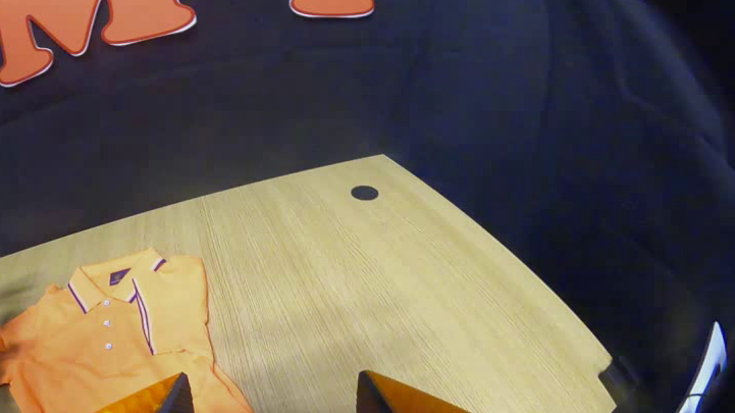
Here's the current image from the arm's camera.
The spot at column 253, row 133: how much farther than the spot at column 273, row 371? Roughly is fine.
around 283 mm
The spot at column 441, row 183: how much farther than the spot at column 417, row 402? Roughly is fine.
around 726 mm
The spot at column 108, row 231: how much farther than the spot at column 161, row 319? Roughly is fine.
around 164 mm
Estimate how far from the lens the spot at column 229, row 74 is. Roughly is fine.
around 480 mm
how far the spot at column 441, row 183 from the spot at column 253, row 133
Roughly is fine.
around 485 mm
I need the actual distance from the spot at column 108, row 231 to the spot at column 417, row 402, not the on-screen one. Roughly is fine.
around 655 mm
